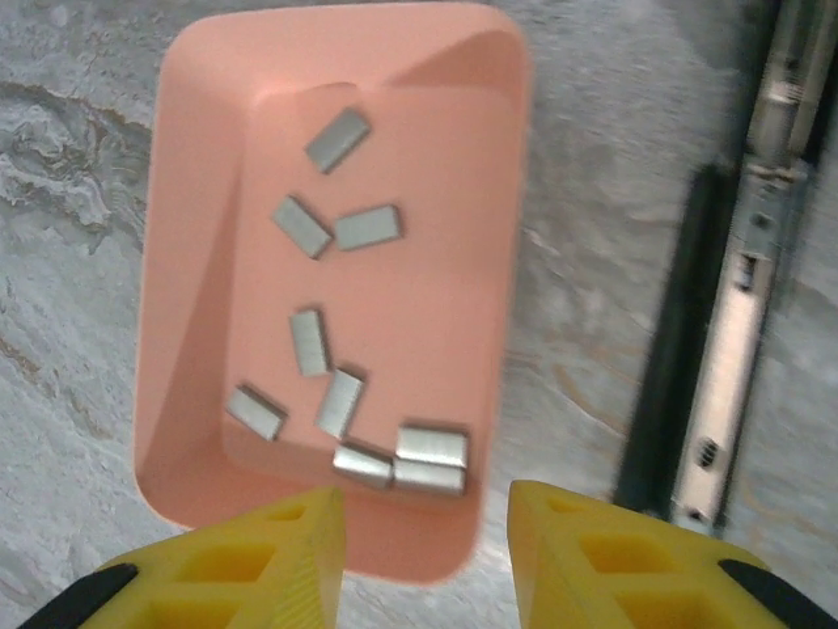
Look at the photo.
1. Should a stitched panorama frame go on the left or right edge to reveal more space on the staples's side of the gripper?
left
2. If the right side of the image is trimmed away right up to the gripper, is the staples removed?
no
